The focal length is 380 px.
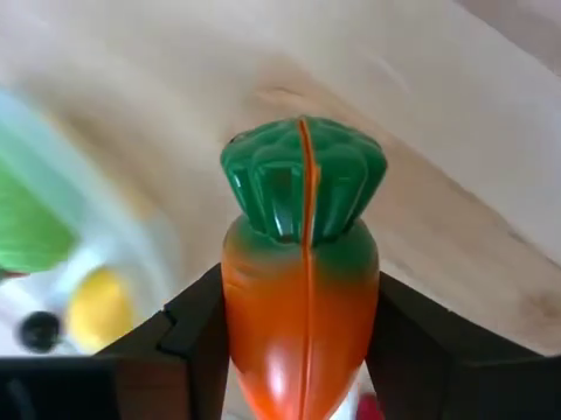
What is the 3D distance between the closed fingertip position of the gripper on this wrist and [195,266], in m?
0.117

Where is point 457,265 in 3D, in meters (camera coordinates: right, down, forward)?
(0.080, 0.025, 0.176)

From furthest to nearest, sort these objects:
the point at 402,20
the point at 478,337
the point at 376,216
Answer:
the point at 376,216 > the point at 402,20 > the point at 478,337

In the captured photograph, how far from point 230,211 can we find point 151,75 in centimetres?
7.8

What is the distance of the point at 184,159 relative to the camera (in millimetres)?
193

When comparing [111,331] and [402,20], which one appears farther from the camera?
[111,331]

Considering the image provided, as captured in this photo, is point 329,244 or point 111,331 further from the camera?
point 111,331

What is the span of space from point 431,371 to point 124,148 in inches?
7.23

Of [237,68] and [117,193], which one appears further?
[117,193]

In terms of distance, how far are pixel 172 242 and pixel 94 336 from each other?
2.46 inches

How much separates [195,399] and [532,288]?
0.166m

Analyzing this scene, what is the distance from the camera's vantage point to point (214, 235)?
20.5 cm

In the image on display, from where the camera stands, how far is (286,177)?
8.2cm

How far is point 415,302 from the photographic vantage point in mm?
79

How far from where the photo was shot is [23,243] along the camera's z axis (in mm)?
156

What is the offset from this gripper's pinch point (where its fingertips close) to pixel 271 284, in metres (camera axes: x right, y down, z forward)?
(-0.005, -0.004, -0.030)

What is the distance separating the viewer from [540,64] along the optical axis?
140mm

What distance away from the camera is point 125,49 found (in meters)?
0.180

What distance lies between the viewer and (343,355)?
0.081 metres

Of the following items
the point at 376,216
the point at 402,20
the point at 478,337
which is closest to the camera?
the point at 478,337

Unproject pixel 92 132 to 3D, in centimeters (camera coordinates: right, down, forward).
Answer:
(-10.3, -4.2, 20.1)

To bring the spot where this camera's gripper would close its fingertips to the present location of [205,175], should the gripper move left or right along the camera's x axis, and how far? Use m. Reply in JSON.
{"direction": "left", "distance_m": 0.042}

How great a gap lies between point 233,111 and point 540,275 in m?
0.153

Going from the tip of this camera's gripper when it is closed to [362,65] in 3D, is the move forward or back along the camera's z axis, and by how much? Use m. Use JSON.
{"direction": "forward", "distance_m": 0.046}

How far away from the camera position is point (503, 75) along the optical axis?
0.144 m

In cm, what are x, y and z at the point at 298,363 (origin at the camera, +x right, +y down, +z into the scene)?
(0.4, 3.2, 7.9)

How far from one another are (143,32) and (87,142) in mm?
70
